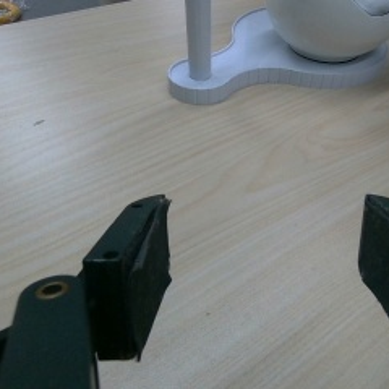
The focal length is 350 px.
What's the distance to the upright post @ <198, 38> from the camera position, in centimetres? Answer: Somewhere near 28.6 cm.
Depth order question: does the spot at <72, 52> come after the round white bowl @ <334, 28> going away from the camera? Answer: yes
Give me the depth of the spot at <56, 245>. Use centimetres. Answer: Around 21.6 cm.
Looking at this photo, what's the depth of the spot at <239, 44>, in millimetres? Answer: Maybe 357 mm.
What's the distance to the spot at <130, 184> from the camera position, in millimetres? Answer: The camera is 247 mm from the spot at <130, 184>.
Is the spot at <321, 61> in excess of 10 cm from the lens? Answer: yes
